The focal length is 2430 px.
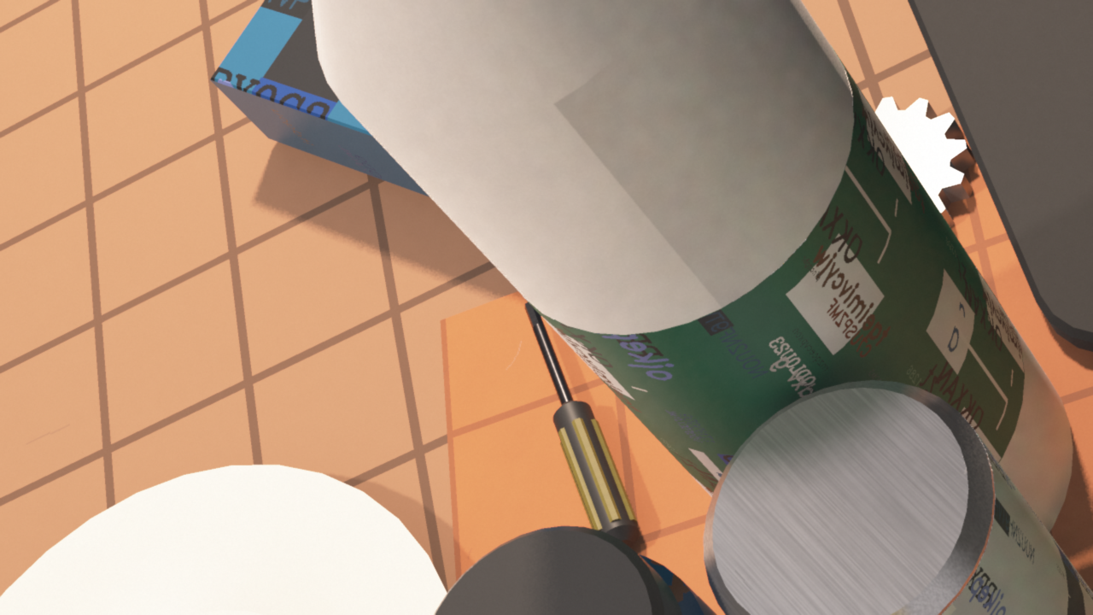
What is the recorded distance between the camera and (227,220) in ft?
2.762

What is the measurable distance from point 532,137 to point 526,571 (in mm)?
111

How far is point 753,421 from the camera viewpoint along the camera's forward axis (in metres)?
0.549

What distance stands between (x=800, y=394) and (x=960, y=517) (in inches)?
2.24

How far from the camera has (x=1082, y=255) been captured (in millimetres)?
654

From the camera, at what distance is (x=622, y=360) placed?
1.756ft

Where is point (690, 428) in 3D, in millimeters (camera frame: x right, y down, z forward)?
(33, 28, 558)

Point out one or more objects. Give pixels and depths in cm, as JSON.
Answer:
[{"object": "screwdriver", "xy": [587, 451], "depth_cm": 69.6}]

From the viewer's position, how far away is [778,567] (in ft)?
1.687

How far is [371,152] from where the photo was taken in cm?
78.7

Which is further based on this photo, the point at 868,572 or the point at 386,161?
the point at 386,161

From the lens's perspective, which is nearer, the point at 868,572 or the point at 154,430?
the point at 868,572

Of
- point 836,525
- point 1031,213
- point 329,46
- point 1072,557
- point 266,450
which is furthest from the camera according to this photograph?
point 266,450

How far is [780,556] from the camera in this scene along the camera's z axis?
515 millimetres

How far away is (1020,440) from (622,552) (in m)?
0.134

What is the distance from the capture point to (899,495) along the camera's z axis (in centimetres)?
50.9

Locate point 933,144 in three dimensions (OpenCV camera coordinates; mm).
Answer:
(111, -47, 699)

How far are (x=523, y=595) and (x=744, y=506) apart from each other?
0.169ft
